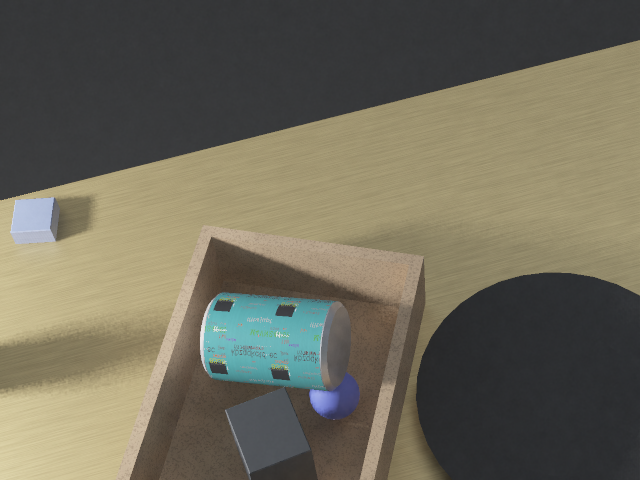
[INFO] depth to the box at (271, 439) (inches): 39.8
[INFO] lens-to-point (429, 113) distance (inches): 50.8
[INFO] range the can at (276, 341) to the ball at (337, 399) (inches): 3.3
